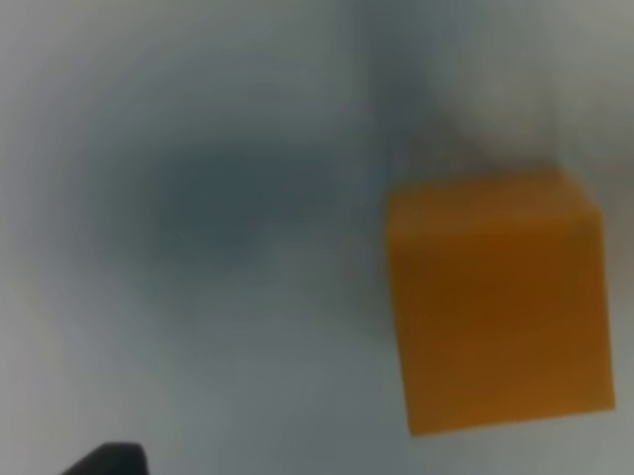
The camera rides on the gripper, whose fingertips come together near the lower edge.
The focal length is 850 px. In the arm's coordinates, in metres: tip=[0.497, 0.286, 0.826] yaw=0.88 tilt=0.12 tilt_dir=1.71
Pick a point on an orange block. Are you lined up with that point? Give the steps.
Orange block: pixel (500, 289)
Where the gripper would land: (435, 359)
Error right in the picture: about 0.012 m
Error up in the picture: about 0.014 m
Picture right, in the arm's axes = (cos(yaw), sin(yaw)) = (cos(0.88), sin(0.88)) = (0.637, 0.771)
Picture up, in the arm's axes = (-sin(yaw), cos(yaw)) = (-0.771, 0.637)
Move = error right * picture right + error up * picture up = 0.012 * (0.637, 0.771) + 0.014 * (-0.771, 0.637) = (-0.003, 0.018) m
Goal = tip + move = (0.497, 0.286) + (-0.003, 0.018) = (0.494, 0.304) m
Distance to move = sqrt((-0.003)^2 + 0.018^2) = 0.018 m
Lined up (within 0.02 m)? 0.018 < 0.02, so yes
